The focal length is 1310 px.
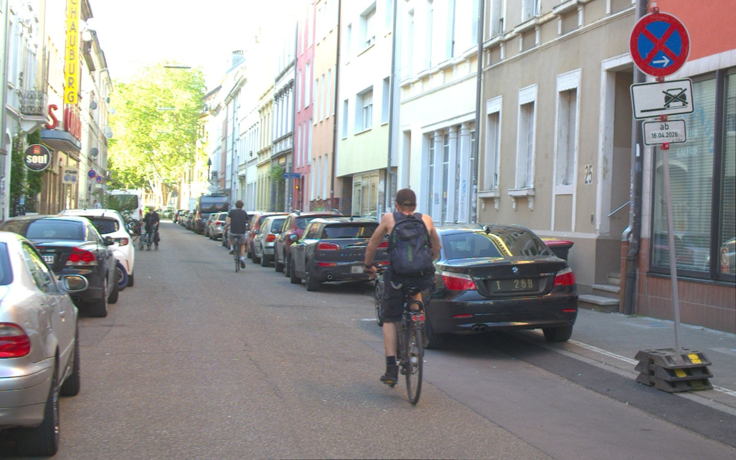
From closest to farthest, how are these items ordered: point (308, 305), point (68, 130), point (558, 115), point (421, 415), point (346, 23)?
point (421, 415), point (308, 305), point (558, 115), point (346, 23), point (68, 130)

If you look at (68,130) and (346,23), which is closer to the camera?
(346,23)

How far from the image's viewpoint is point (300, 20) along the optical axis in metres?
71.4

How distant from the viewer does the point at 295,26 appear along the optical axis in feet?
245

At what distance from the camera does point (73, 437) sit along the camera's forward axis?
351 inches

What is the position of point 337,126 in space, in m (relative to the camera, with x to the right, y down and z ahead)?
(-1.11, -3.95, 52.91)

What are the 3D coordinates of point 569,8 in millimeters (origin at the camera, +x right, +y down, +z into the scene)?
(3627, -3842, 23403)

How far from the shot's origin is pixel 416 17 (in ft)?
126

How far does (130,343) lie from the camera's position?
49.5 ft

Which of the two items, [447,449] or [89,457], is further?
[447,449]

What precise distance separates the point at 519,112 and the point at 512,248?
1218 centimetres

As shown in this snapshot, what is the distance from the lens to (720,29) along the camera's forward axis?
1725 centimetres

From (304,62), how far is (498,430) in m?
58.8

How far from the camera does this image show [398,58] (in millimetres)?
40106

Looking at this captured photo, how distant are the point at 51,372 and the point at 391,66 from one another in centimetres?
3414

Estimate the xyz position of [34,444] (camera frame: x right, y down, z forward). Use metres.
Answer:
(-1.97, 1.30, 7.82)

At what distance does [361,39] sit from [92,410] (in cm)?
3935

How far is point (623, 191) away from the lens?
21198 mm

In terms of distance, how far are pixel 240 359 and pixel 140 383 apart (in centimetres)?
205

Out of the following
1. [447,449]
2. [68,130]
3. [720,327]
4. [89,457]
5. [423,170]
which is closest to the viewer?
[89,457]

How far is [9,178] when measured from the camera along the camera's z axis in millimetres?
41761

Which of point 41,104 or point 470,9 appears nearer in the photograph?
point 470,9

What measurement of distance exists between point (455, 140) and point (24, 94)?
711 inches
